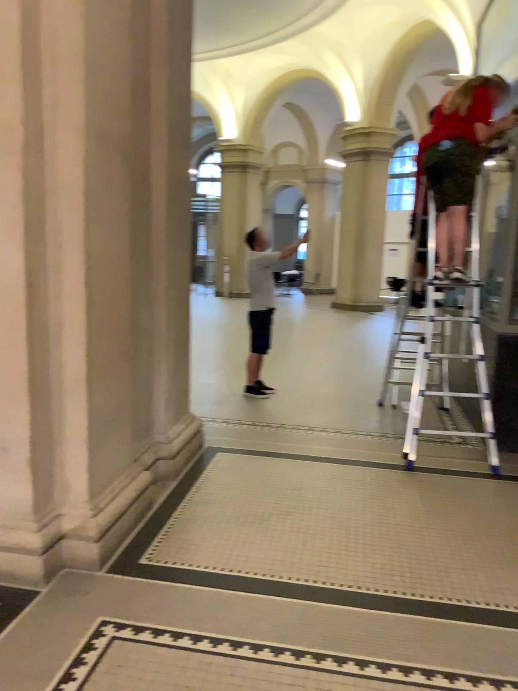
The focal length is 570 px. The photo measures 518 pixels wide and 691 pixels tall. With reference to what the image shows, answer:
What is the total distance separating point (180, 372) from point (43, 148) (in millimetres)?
2083

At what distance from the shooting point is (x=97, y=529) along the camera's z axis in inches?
106

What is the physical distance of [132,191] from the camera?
3.25m

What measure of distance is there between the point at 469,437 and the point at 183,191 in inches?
105

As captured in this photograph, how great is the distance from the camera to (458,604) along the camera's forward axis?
2.43 m

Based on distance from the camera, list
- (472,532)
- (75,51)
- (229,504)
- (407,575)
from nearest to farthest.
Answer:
(75,51)
(407,575)
(472,532)
(229,504)

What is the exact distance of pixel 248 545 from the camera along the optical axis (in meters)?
2.94

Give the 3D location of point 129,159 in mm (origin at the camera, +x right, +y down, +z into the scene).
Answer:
(-726, -1023, 3186)

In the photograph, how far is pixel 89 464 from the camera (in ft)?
9.08

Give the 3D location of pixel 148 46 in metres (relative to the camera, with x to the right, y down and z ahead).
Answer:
(-0.65, -1.72, 3.31)

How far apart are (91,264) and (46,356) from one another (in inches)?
18.2

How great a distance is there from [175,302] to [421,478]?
6.77 feet

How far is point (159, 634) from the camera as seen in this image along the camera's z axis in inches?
88.4

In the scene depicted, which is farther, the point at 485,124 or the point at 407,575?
the point at 485,124

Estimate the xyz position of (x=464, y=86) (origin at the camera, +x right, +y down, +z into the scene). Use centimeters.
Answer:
(145, -183, 409)

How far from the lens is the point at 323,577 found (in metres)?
2.67

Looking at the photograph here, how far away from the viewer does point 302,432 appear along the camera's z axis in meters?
4.77

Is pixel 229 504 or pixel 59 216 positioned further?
pixel 229 504

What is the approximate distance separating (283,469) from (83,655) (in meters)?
2.07

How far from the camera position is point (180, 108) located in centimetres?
369

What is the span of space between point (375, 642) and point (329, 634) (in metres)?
0.18

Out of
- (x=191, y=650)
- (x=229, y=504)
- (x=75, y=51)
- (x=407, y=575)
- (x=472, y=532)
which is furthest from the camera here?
(x=229, y=504)

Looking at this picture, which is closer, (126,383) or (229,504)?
(126,383)
